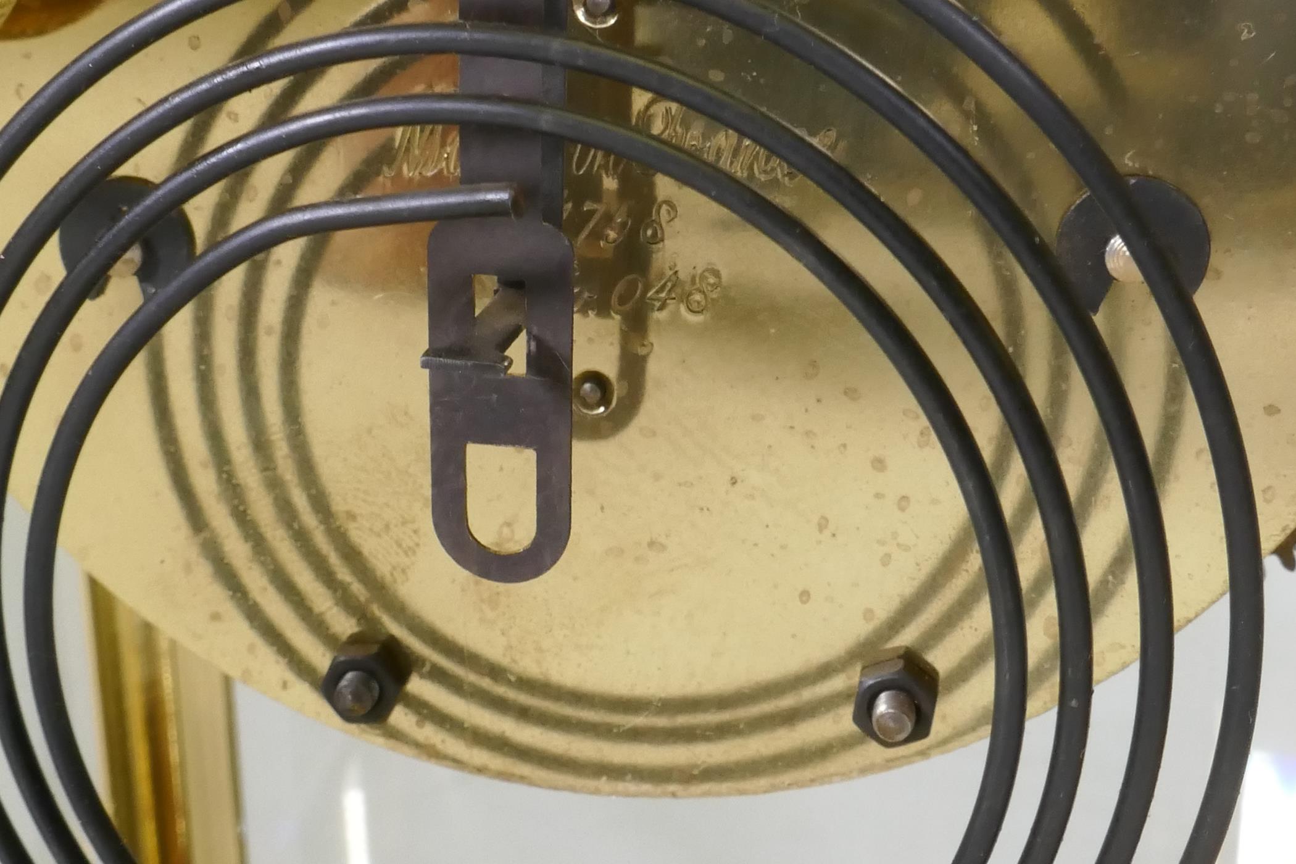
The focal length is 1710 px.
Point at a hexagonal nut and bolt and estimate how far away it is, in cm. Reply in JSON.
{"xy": [897, 700], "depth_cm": 9.5}
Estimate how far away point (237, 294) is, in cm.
9.8
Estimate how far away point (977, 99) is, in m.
0.088
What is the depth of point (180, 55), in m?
0.093
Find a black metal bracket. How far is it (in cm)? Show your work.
Location: (491, 385)
Opposite edges: (497, 219), (504, 579)
Size in the image = sqrt((504 - 497)^2 + (579 - 219)^2) = 360 px
Physical size ≈ 1.8 cm
Depth = focal length * physical size / size in the image = 1710 * 1.8 / 360 = 8.6 cm
